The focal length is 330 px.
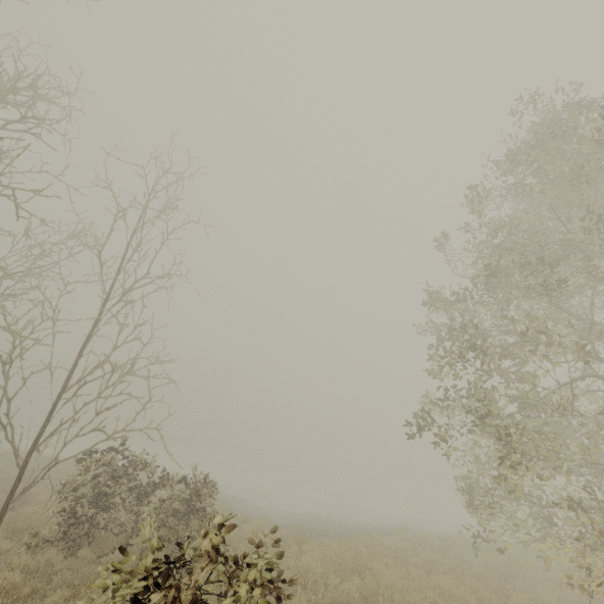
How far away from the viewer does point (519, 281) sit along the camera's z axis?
27.5 feet

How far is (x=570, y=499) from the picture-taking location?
708 cm

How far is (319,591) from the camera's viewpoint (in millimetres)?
8217

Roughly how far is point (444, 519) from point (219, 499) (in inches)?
592

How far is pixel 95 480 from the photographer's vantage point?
28.8ft

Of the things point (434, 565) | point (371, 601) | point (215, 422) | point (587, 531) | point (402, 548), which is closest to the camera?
point (587, 531)

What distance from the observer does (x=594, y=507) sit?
801 centimetres

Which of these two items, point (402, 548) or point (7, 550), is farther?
point (402, 548)

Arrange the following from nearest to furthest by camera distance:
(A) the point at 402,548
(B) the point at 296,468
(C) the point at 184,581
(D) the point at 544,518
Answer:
1. (C) the point at 184,581
2. (D) the point at 544,518
3. (A) the point at 402,548
4. (B) the point at 296,468

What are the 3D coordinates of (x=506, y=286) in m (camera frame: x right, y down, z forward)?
(5.45, -0.41, 8.51)

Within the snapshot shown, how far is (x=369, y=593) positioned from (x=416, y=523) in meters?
13.2

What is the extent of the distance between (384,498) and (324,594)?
76.2 feet

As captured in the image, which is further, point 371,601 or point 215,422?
point 215,422

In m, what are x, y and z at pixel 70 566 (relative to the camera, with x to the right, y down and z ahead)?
(-5.34, 6.14, 7.76)

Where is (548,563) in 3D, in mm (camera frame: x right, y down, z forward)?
(4730, 5022, 6118)

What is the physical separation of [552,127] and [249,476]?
3143 cm

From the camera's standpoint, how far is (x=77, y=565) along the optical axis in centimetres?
725

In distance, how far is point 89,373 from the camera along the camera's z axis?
7.71 m

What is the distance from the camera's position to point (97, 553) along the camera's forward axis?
8.57m

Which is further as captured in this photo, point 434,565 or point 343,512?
point 343,512
